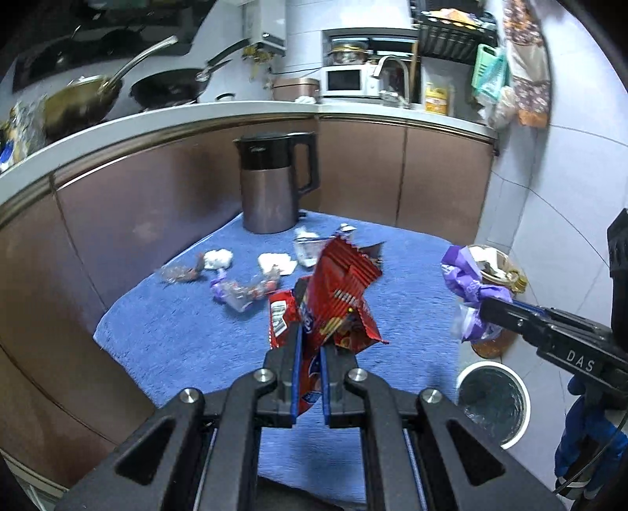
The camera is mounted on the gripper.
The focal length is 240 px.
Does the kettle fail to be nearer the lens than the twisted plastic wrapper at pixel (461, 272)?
yes
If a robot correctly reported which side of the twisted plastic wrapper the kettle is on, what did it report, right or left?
left
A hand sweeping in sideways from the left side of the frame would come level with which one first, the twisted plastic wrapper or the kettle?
the kettle
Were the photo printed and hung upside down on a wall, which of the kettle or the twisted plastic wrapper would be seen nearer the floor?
the kettle
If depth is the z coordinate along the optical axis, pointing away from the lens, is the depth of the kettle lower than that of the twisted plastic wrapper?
no
